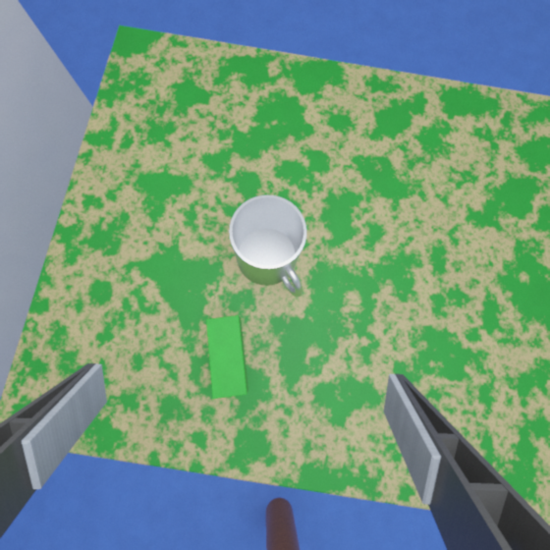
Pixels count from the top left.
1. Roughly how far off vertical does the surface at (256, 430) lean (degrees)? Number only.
90
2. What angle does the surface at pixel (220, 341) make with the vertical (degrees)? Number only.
90
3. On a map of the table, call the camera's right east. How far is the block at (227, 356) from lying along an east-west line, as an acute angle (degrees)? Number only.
83
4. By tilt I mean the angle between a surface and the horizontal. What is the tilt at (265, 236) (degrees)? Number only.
0
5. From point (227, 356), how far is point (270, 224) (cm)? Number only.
19.7
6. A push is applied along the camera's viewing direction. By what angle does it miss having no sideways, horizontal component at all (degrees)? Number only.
12
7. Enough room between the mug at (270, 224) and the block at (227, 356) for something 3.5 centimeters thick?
yes
